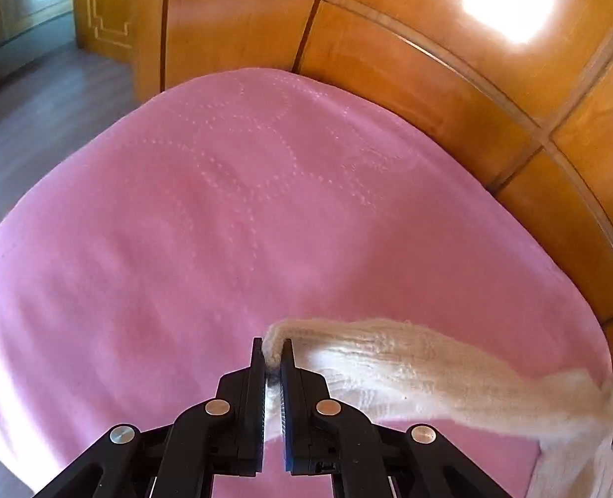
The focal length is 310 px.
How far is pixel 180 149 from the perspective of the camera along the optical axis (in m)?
0.238

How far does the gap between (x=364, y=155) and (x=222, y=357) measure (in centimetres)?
24.7

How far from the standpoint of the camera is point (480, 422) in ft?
0.650

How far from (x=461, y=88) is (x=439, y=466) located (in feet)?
1.429

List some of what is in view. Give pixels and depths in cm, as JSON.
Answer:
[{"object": "pink bedspread", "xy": [173, 240], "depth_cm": 19.9}]

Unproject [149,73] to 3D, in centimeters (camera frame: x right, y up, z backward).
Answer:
(-42.6, 51.2, -67.0)

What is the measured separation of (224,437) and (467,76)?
454 mm

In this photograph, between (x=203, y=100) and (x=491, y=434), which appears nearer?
(x=491, y=434)

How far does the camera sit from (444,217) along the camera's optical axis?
30.8 centimetres

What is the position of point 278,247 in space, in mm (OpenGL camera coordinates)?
(-21, 1, -224)

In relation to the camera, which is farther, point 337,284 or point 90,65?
point 90,65

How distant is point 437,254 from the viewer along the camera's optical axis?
277 mm

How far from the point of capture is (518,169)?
0.359 metres

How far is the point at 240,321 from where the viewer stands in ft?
0.618

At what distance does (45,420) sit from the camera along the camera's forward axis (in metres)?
0.109

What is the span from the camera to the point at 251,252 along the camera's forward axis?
215 mm

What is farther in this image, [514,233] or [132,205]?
[514,233]

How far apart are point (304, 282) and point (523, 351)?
0.267 meters
